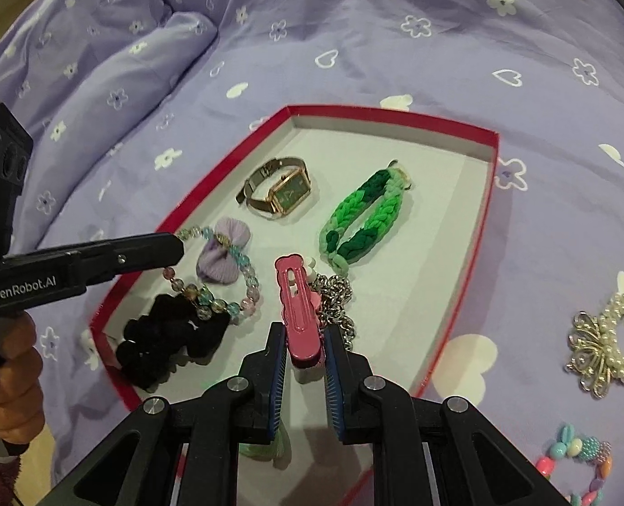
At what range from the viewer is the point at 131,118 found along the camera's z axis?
42.5cm

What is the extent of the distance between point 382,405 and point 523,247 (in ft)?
0.463

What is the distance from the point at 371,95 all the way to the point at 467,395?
0.983 ft

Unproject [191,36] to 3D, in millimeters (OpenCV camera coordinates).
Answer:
(-262, -489, 430)

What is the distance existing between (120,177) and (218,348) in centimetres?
34.3

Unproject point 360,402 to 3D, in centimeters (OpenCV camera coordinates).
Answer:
(1.5, 4.4, 7.3)

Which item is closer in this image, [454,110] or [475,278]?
[475,278]

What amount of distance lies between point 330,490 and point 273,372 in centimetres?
7.3

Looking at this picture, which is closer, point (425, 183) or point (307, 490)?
point (307, 490)

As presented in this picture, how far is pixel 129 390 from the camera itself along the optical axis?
131 millimetres

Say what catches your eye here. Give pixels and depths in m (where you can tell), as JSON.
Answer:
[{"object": "black scrunchie", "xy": [166, 337], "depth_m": 0.144}, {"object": "pink hair clip", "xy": [296, 305], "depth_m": 0.126}, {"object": "red-rimmed tray", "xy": [491, 185]}, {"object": "purple bedspread", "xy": [386, 42], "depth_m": 0.278}, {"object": "beaded bracelet", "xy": [224, 299]}, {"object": "silver chain", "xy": [336, 305]}]

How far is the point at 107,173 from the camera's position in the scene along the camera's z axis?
367mm

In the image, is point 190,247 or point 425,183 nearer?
point 425,183

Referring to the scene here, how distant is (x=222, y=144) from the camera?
28.8cm

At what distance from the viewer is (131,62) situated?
37.8 cm

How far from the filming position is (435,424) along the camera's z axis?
0.062 meters

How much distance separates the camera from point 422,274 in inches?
5.85

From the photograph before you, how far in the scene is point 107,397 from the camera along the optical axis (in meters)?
0.151
